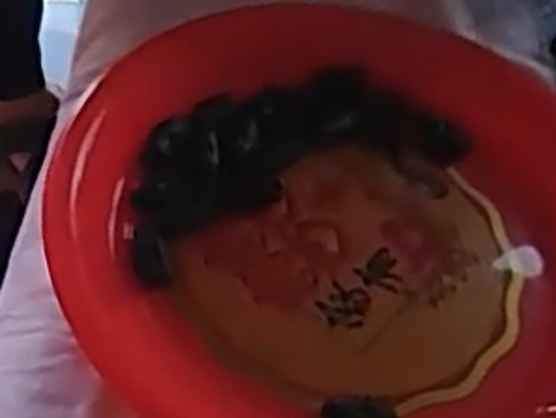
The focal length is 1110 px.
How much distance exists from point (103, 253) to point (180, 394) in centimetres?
7.1

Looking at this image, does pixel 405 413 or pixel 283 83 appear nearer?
pixel 405 413

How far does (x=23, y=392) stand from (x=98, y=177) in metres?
0.103

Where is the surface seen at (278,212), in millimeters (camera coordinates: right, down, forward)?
(0, 2, 498)

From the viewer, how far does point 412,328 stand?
47.7cm

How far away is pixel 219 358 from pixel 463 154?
170mm

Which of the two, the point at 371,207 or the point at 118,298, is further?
the point at 371,207

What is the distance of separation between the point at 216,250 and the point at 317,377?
71mm

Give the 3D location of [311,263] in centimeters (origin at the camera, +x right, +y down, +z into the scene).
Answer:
(1.4, 2.4, 48.7)

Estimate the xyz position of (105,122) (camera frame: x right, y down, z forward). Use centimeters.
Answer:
(-7.7, -3.9, 49.3)

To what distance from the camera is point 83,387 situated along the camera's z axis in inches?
17.20

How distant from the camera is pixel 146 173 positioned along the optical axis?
1.622 ft

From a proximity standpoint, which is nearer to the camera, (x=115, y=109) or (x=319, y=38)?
(x=115, y=109)

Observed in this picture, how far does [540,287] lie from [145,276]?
6.74 inches

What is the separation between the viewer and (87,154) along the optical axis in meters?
0.484

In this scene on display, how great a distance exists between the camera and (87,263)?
0.461m

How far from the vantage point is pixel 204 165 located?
504 mm

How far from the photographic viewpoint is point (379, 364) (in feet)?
1.523

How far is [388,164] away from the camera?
1.737 ft

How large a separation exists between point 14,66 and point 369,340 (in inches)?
26.80

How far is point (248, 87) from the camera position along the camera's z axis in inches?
21.00
